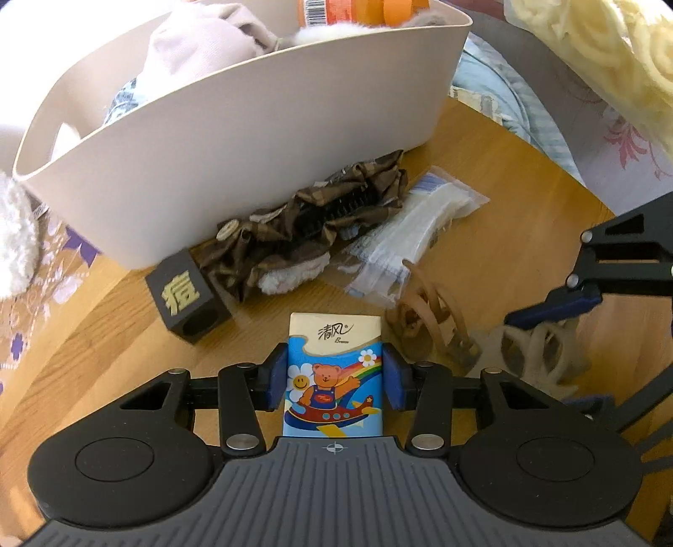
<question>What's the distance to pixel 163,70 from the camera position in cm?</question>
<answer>12.3</answer>
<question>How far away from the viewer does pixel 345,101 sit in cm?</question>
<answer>14.7</answer>
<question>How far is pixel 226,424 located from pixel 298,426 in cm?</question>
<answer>6.2</answer>
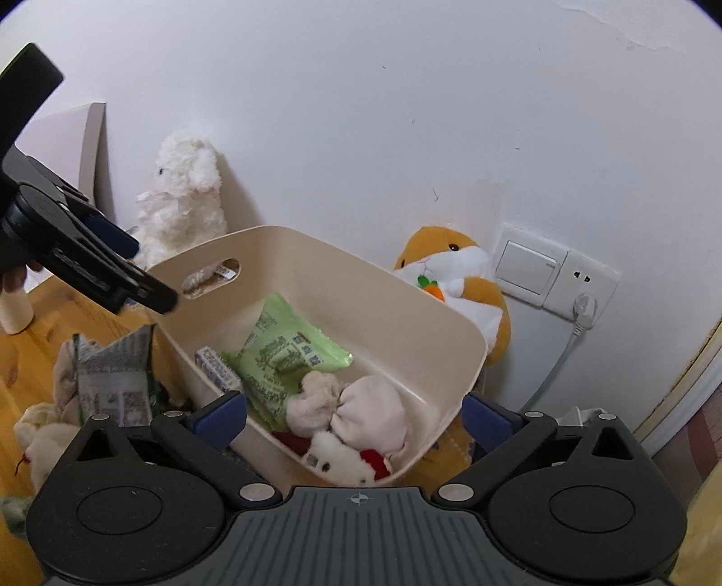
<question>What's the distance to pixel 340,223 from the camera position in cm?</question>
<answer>44.9</answer>
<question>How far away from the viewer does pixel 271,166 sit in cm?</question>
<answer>43.7</answer>
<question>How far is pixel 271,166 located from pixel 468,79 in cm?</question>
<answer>28.8</answer>
